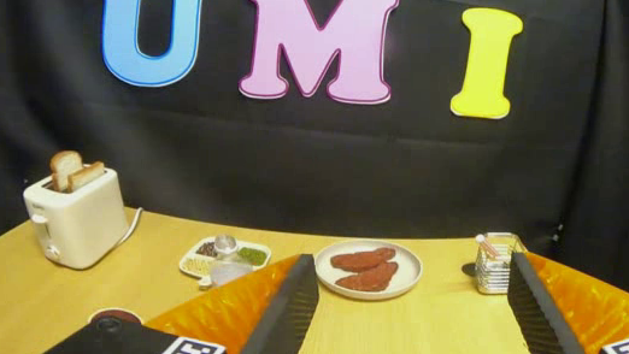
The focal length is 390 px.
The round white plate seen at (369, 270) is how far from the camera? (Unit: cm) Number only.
71.2
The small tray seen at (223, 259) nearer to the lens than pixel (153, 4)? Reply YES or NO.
YES
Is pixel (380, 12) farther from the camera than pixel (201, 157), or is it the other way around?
pixel (201, 157)
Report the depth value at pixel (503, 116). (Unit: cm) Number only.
85.6
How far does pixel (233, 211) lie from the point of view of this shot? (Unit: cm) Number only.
97.1
